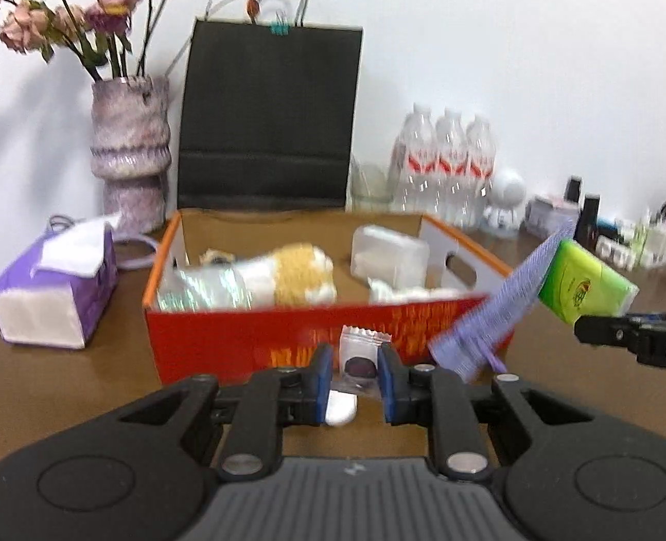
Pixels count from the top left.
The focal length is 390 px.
additional distance the spot at pixel x=417, y=0 beyond the soft purple tissue pack at x=57, y=289 (inches): 11.4
additional distance the spot at pixel x=454, y=42 beyond the red cardboard box at x=275, y=341 (inches): 12.8
additional distance the spot at pixel x=416, y=42 beyond the spot at pixel x=136, y=181 (inches): 3.1
additional distance the spot at pixel x=228, y=252 beyond the spot at pixel x=441, y=300 (inches): 6.8
estimated depth of the spot at pixel x=551, y=94 (inches): 26.1
